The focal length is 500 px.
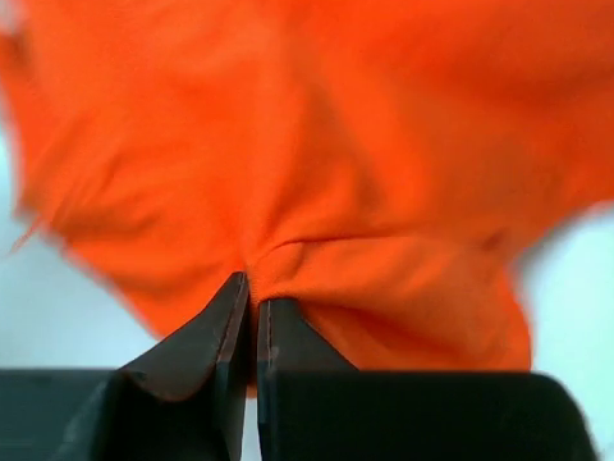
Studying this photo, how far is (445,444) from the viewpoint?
0.108 ft

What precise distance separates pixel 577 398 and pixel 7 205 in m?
0.693

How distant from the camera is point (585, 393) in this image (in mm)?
404

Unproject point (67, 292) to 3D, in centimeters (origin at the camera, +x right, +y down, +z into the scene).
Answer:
(-28.6, 7.4, 58.0)

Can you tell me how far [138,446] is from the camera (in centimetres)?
4.6

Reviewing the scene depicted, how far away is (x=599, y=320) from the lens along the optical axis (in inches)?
16.53

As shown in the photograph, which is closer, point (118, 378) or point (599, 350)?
point (118, 378)

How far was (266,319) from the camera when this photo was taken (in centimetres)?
11.0

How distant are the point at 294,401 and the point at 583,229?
18.78 inches

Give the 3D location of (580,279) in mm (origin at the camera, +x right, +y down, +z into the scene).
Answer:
(231, 42, 434)

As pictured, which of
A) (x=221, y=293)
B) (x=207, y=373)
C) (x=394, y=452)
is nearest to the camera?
(x=394, y=452)

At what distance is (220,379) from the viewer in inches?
3.18

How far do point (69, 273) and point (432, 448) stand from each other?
631mm

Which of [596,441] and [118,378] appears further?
[596,441]

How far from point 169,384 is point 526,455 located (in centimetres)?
5.2

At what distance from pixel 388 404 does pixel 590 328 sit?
0.451 metres

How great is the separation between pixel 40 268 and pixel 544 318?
0.561 m

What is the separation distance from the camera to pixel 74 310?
1.862 feet

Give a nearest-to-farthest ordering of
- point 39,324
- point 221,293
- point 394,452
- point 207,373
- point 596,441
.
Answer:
1. point 394,452
2. point 207,373
3. point 221,293
4. point 596,441
5. point 39,324

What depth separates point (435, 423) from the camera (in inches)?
1.34

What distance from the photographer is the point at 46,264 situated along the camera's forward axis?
0.604m

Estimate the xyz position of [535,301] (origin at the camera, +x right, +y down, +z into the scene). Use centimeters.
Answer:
(19.5, 6.1, 43.8)

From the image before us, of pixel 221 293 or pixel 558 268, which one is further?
pixel 558 268
